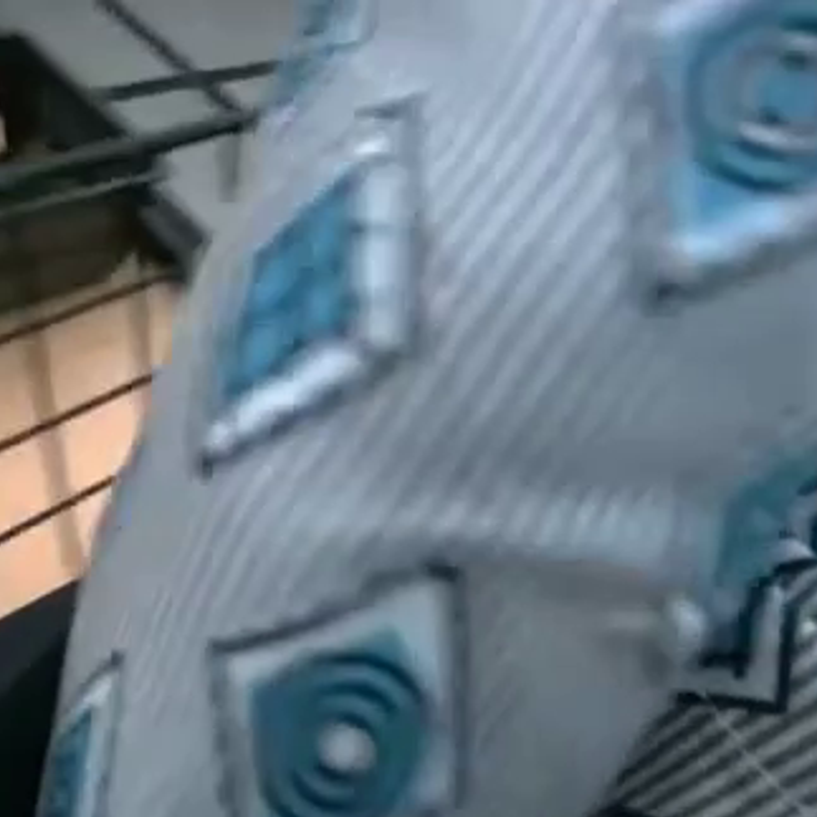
Where is the pack at (499, 456) relative to my fingertips, in my own frame?
Answer:
Right by 0.2 centimeters, up by 3.8 centimeters and back by 4.8 centimeters
